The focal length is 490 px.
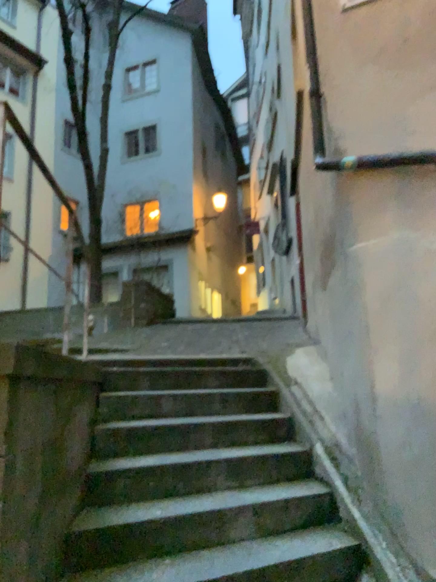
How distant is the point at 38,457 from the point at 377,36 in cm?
283

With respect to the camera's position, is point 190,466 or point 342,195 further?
point 342,195

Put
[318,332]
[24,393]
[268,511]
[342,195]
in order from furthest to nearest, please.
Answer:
[318,332], [342,195], [268,511], [24,393]

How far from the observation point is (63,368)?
6.49ft

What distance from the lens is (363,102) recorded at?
2.84 metres

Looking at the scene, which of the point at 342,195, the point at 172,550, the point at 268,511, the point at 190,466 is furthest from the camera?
the point at 342,195

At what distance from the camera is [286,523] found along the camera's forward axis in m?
2.56

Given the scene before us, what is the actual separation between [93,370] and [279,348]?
2.23 metres

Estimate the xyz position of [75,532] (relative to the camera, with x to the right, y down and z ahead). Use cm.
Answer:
(-63, 109, 214)

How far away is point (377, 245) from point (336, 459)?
1343 mm

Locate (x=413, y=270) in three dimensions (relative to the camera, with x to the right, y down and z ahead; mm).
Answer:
(1008, -73, 2492)

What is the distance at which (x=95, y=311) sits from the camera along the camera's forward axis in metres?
3.95

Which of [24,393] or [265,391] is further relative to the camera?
[265,391]

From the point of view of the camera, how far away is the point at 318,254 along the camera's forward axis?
13.1ft

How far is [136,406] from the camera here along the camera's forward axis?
3.27 metres

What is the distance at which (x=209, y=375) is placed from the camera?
4039 millimetres

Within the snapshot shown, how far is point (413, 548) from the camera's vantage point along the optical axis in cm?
226

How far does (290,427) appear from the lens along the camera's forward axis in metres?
3.37

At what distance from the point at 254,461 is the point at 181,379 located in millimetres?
1091

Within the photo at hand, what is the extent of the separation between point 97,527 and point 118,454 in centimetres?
60

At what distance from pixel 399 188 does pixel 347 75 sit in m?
0.82

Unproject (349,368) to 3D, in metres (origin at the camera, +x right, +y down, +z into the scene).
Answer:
(0.78, 0.49, 2.85)

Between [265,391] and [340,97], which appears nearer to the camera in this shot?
[340,97]
